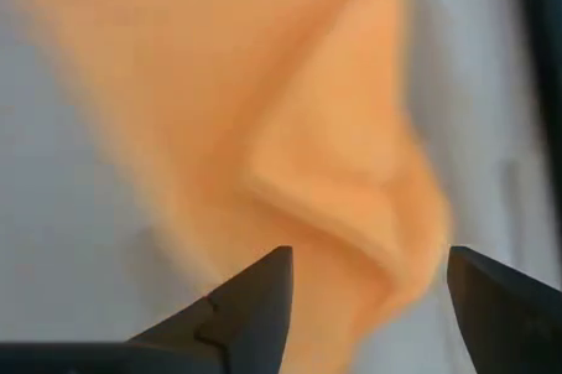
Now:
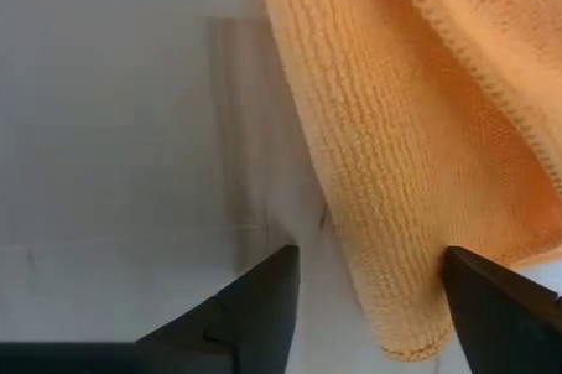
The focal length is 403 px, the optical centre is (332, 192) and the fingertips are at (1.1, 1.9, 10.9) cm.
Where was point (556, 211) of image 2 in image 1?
[383, 282]
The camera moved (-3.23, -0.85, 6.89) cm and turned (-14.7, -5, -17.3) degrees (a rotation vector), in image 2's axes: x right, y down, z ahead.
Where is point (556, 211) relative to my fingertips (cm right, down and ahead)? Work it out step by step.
In image 1: (383, 282)
Lens distortion: small
Without the rotation = (383, 282) rotated by (14.7, 5, 17.3) degrees = (404, 195)
Parallax in x = 404 - 556 = -152 px
Pixels from centre = 404 - 332 = 72 px
Depth = (focal length * move right - pixels from centre * move ahead) / parallax = (403 * (-3.23) - 72 * 6.89) / (-152) = (-1301.69 - 496.08) / (-152) = -1797.77 / (-152) = 11.8 cm
Right of the camera = (x - centre x) * depth / focal length = (556 - 332) * 11.8 / 403 = 6.6 cm
Down from the camera = (y - centre y) * depth / focal length = (211 - 192) * 11.8 / 403 = 0.6 cm
From the fingertips = (right, down, depth) - fingertips = (6.6, 0.6, 11.8) - (1.1, 1.9, 10.9) = (5.5, -1.3, 0.9) cm
Between the fingers? no
